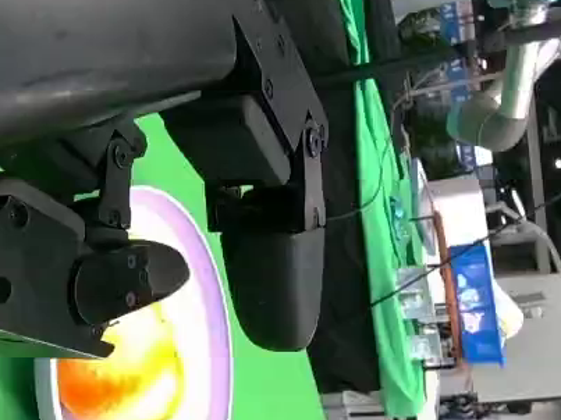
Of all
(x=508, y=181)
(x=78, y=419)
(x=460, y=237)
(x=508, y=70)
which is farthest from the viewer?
(x=508, y=181)

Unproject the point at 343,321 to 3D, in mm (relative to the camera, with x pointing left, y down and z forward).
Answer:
(-114, 207, 1011)

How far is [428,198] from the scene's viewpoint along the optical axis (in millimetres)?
2010

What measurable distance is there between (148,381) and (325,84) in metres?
0.68

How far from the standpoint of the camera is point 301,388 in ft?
2.04

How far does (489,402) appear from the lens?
1.29 metres

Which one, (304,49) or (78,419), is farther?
(304,49)

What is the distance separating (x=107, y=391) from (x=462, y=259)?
912 mm

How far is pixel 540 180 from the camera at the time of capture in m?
5.48

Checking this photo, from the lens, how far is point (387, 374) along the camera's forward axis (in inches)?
39.66

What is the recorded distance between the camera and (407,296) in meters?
1.01

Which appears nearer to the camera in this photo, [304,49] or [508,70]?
[304,49]

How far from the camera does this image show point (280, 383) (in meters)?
0.56

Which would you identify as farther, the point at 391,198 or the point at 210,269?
the point at 391,198

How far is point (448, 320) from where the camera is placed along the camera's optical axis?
107.1cm

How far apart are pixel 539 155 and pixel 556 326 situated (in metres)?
4.46

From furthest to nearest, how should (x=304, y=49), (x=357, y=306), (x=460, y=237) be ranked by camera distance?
(x=460, y=237)
(x=357, y=306)
(x=304, y=49)

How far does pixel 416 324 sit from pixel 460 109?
2.698 ft

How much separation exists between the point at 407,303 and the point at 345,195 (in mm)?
251

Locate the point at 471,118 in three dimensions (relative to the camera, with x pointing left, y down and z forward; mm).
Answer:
(-538, -258, 1592)

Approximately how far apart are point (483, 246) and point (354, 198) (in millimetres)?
290

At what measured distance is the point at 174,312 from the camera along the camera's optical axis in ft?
1.20

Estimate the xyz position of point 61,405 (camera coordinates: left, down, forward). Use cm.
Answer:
(10.2, 9.2, 24.7)
